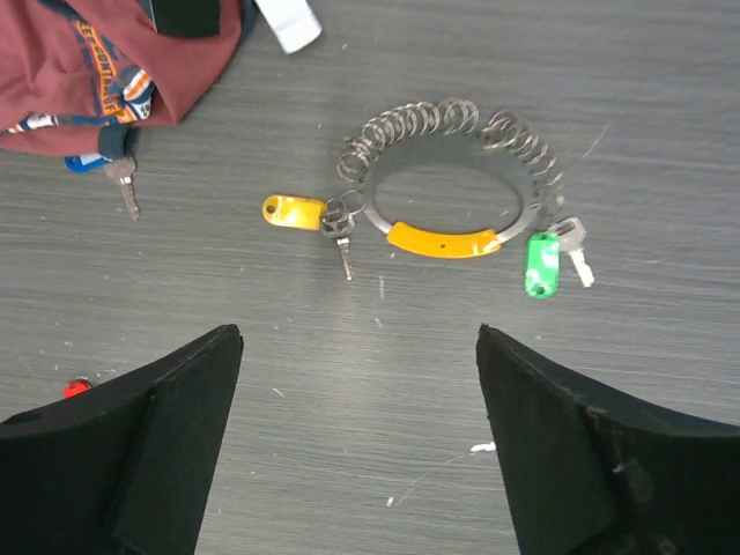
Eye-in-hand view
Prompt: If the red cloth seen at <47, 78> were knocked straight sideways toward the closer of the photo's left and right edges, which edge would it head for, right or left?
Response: left

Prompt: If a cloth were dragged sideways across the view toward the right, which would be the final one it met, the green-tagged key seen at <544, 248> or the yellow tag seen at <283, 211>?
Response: the green-tagged key

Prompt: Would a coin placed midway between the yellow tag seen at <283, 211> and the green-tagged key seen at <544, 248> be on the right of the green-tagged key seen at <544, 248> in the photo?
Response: no

